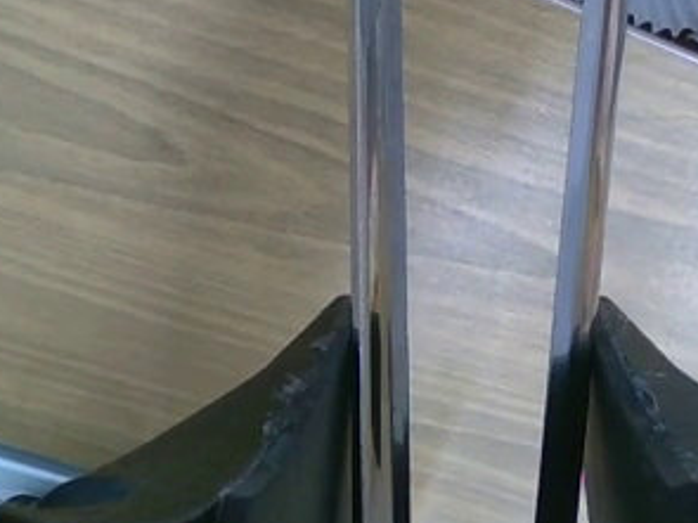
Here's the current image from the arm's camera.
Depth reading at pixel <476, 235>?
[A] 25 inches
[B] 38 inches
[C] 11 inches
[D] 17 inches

[C]

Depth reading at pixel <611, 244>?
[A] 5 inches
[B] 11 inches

[B]

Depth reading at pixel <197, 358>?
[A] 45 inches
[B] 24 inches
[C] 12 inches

[C]

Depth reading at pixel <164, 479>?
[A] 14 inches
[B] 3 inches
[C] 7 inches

[B]

